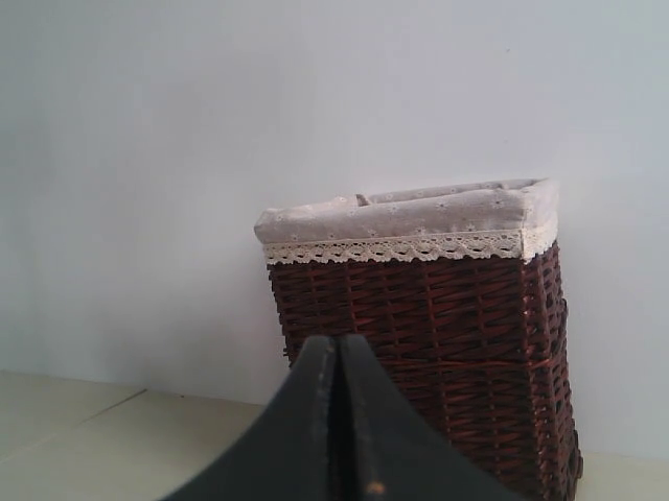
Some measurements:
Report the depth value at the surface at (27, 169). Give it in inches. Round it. 45 in from the camera.
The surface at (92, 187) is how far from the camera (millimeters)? Close to 1060 mm.
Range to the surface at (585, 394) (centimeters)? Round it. It's 67 cm away.
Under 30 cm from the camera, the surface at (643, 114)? no
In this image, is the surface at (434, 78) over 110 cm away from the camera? no
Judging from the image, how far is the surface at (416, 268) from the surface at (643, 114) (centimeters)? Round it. 32 cm
